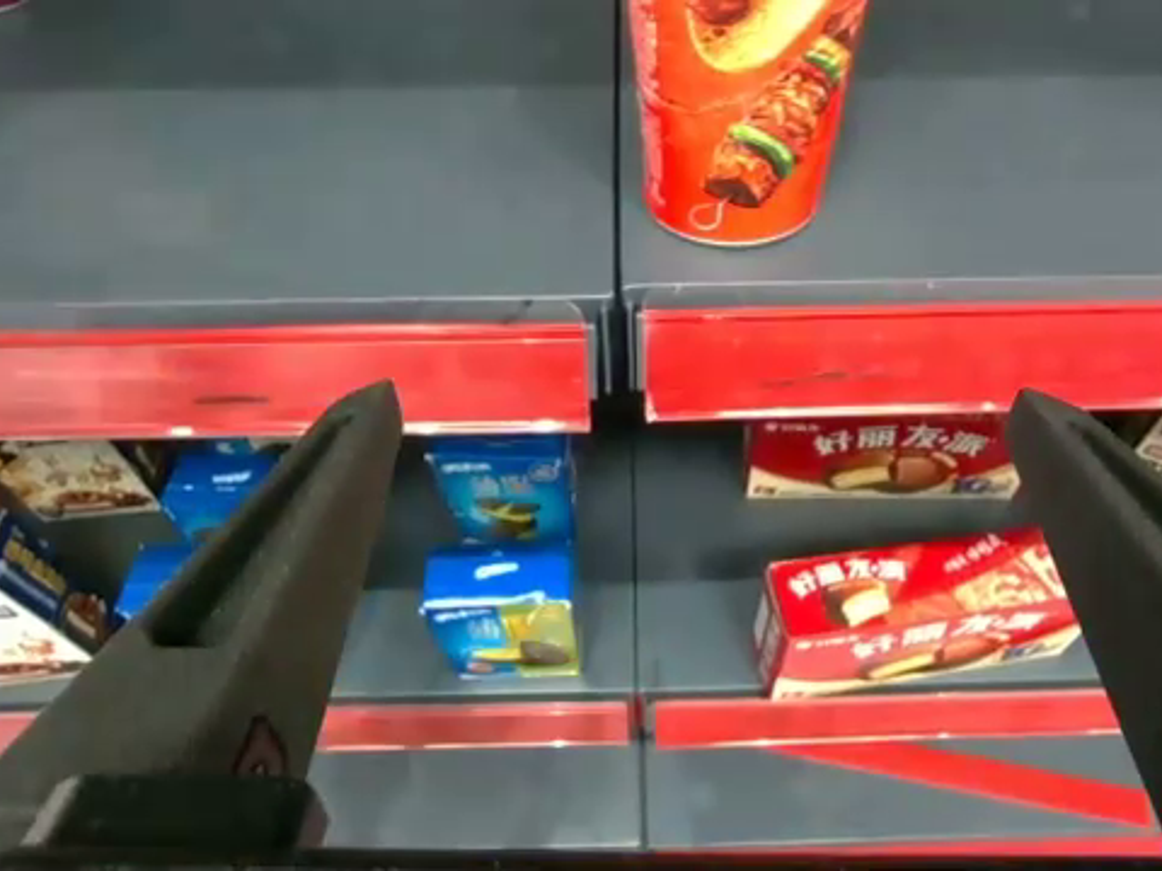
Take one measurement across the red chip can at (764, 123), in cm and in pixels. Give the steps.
Real span ≈ 6.7 cm
Opposite edges: (642, 123), (838, 123)
Span in the image = 838 - 642 = 196 px
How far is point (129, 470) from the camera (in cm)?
60.1
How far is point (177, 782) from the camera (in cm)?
6.3
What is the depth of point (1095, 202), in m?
0.314
